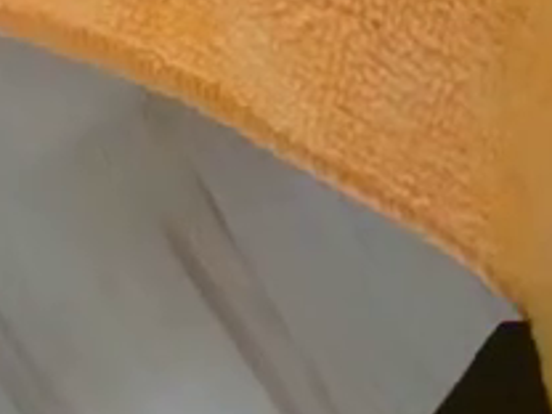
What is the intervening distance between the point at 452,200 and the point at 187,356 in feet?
0.285

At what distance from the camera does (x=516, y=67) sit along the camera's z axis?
0.323 feet

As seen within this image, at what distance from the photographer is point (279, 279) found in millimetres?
152

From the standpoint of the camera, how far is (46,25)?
0.147m

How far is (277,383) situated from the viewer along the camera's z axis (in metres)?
0.166

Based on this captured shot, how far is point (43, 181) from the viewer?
18.8 cm

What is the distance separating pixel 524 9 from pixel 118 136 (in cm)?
8.9

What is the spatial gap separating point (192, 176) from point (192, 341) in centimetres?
3.9

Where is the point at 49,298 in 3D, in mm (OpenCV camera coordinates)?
(-49, 21, 208)

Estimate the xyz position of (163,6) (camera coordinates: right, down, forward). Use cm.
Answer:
(-1.5, -2.9, 13.2)

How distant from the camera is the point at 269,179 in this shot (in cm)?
14.3

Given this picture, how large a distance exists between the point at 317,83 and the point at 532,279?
0.133 ft

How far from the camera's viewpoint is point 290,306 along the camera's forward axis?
0.503 ft

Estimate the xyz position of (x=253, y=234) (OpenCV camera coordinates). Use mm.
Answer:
(-3, 5, 151)

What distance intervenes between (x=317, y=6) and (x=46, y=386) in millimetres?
148

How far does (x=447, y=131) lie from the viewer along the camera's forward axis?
0.109m

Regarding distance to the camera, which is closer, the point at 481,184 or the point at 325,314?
the point at 481,184

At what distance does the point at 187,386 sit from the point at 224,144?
0.063m

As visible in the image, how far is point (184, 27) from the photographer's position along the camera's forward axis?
13.1cm
